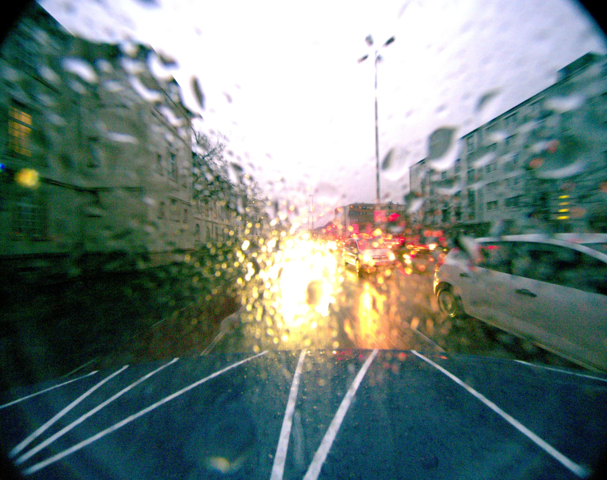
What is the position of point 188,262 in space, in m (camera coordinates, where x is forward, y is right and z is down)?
(16.93, -9.22, 1.61)

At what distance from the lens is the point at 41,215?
10.6 m

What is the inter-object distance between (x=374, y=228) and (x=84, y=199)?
1778 cm

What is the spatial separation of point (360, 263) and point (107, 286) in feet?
33.8

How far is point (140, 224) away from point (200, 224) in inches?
681

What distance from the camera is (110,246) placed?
41.0 ft

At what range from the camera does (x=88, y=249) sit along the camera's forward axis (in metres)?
12.5

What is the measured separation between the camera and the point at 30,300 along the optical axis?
6428 millimetres

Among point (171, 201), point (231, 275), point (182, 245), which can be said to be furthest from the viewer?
point (182, 245)

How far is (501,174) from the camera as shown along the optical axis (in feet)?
98.8

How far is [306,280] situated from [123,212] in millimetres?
11888

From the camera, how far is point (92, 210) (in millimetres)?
12602

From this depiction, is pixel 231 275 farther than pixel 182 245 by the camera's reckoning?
No

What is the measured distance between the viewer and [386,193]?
1408 centimetres

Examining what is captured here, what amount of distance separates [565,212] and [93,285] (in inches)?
1247

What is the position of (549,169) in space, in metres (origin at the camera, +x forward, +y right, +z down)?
(20.07, 23.03, -6.82)

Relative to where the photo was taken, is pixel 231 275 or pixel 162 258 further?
pixel 162 258

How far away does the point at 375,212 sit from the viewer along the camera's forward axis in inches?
563

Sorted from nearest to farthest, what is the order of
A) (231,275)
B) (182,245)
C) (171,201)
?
(231,275), (171,201), (182,245)

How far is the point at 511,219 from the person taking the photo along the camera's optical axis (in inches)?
1139

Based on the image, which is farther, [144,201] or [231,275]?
[144,201]

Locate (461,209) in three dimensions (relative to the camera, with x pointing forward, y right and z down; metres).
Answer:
(31.40, 23.16, -4.84)

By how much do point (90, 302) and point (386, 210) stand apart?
1466 cm
